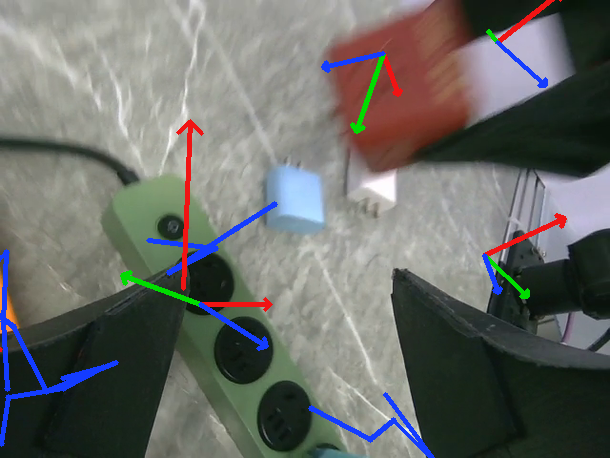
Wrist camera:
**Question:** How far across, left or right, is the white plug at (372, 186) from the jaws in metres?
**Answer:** 0.065 m to the right.

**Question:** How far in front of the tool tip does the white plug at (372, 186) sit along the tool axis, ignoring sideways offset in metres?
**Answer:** 0.163 m.

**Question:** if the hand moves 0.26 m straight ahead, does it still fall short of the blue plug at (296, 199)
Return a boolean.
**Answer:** False

